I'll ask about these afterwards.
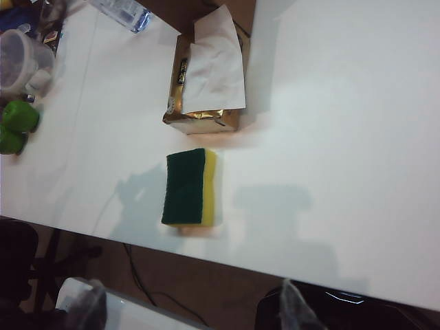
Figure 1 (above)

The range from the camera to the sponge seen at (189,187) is 42 cm.
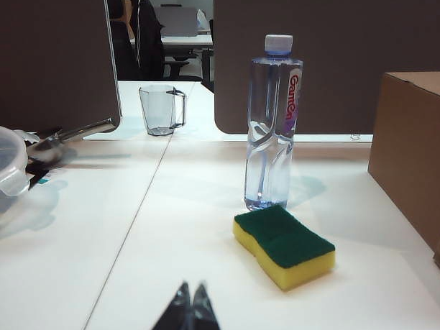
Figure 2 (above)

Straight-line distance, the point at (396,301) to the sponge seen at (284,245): 12 cm.
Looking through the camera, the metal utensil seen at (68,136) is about 60 cm away.
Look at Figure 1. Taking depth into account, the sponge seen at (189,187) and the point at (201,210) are 4 cm apart.
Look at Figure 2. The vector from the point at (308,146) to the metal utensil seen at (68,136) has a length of 48 cm.
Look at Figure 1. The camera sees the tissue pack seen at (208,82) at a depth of 40 cm.
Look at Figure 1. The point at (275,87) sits 41 cm from the camera.
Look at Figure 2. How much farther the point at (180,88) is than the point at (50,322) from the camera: 96 cm.
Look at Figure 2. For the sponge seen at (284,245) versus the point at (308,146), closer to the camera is the sponge seen at (284,245).
